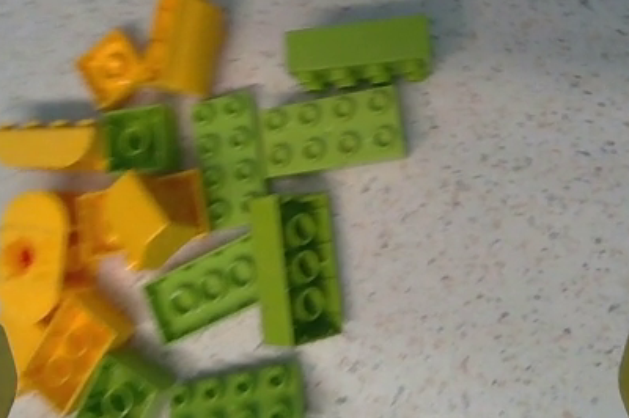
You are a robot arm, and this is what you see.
If the arm on the image's left takes whichever of the two is further left, which does it take, the green brick at column 375, row 52 or the orange lego at column 112, row 68?
[1] the orange lego
[2] the green brick
[1] the orange lego

To grab the orange lego at column 112, row 68, should the operator jog the gripper to the left or right, as seen in the camera image?
[1] right
[2] left
[2] left

